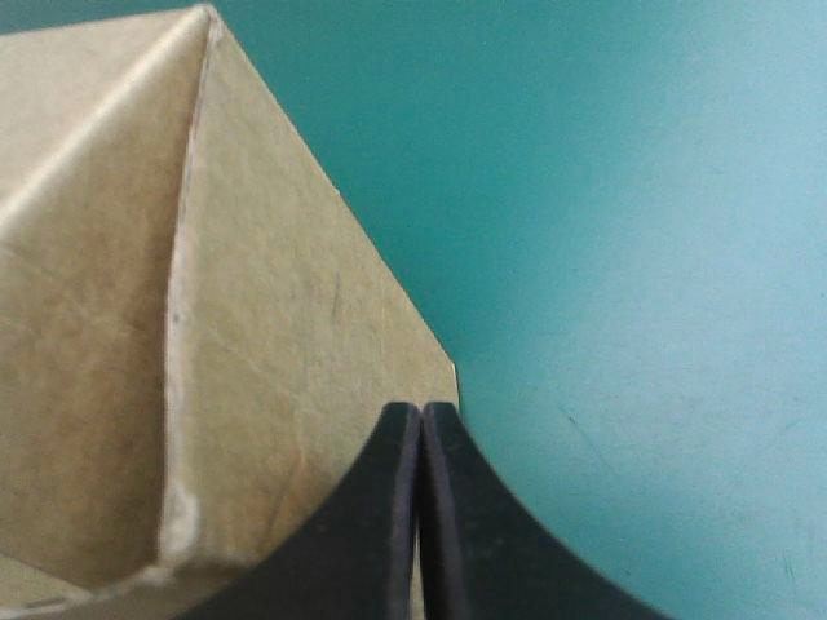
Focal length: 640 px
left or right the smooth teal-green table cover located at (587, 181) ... Right.
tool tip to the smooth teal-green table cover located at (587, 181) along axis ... 6.9 in.
